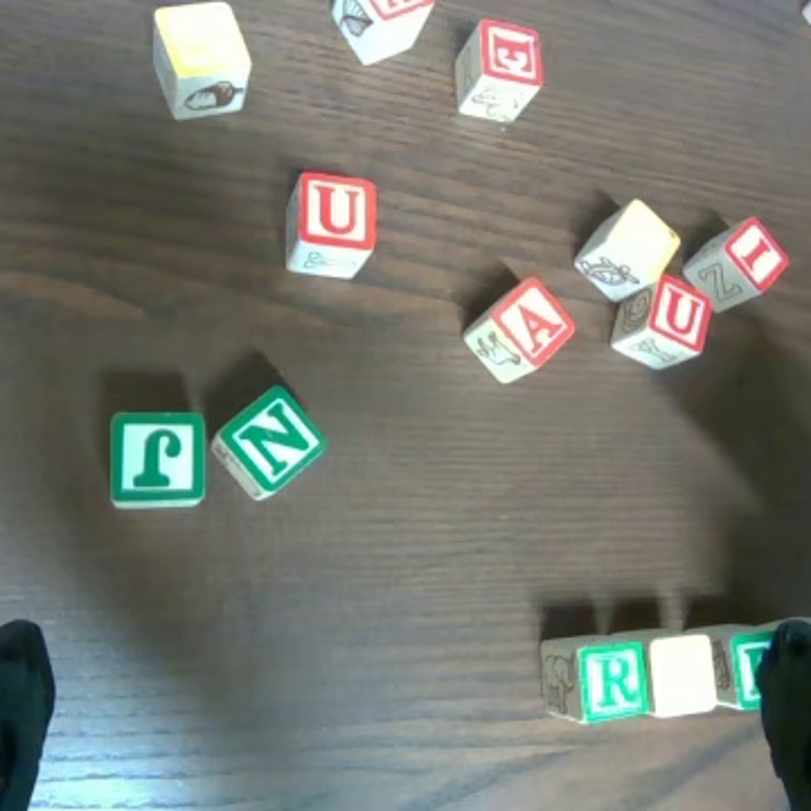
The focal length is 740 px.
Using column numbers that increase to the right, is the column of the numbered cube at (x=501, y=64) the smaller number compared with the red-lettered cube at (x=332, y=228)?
no

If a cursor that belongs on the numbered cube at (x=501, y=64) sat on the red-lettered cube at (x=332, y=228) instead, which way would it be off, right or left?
left

